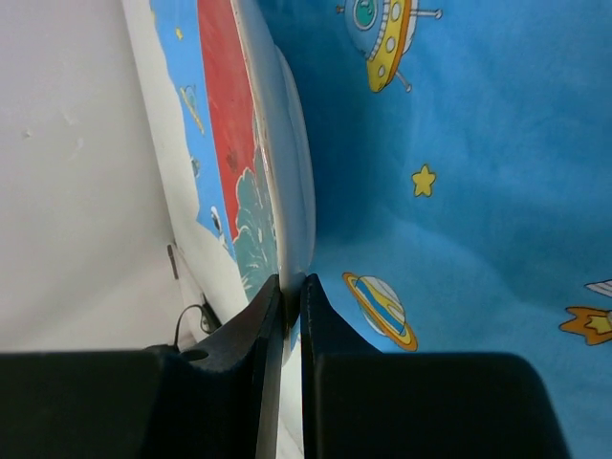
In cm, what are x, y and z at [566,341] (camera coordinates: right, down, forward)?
(8.5, 3.6, 12.2)

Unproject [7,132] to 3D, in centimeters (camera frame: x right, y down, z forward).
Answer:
(-45.3, -15.0, 56.3)

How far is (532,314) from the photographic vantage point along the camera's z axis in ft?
0.43

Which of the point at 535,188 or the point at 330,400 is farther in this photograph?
the point at 535,188

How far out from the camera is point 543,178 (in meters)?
0.11

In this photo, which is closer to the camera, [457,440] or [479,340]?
[457,440]

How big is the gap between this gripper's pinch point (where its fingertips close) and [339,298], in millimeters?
99

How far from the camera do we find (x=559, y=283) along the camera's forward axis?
11.8 centimetres

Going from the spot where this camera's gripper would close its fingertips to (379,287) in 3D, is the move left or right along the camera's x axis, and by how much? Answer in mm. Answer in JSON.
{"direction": "right", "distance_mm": 43}

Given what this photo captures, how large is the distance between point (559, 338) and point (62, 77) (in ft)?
2.27

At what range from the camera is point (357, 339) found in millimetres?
84

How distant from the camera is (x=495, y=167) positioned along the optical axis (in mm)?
124

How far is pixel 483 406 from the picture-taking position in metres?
0.03

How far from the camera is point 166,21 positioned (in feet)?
1.16

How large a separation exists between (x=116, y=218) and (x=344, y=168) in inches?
25.29

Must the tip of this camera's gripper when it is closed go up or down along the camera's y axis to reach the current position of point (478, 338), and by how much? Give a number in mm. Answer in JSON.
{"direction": "down", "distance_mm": 24}

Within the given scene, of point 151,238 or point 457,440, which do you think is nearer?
point 457,440

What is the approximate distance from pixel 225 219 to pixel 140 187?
1.237 feet

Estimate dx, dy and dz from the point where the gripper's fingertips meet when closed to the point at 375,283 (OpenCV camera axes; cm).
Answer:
(4.2, 0.8, 5.5)

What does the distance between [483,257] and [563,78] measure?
0.210ft

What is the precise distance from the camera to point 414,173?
0.509 feet

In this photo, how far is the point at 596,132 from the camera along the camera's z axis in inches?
3.84

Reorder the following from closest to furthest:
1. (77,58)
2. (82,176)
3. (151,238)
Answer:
(77,58) < (82,176) < (151,238)

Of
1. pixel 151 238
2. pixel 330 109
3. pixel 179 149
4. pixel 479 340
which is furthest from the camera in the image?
pixel 151 238

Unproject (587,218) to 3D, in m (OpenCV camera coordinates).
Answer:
(0.079, -0.004, 0.106)

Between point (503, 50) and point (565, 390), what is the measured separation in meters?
0.11
